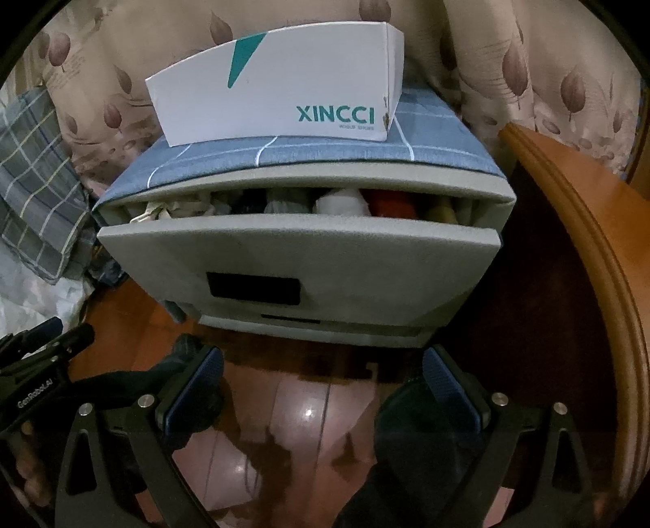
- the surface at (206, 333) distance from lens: 587 mm
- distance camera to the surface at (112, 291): 702 mm
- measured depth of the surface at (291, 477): 380 mm
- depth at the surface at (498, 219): 177 mm
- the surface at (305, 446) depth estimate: 421 mm
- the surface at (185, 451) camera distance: 403 mm
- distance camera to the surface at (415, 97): 291 mm
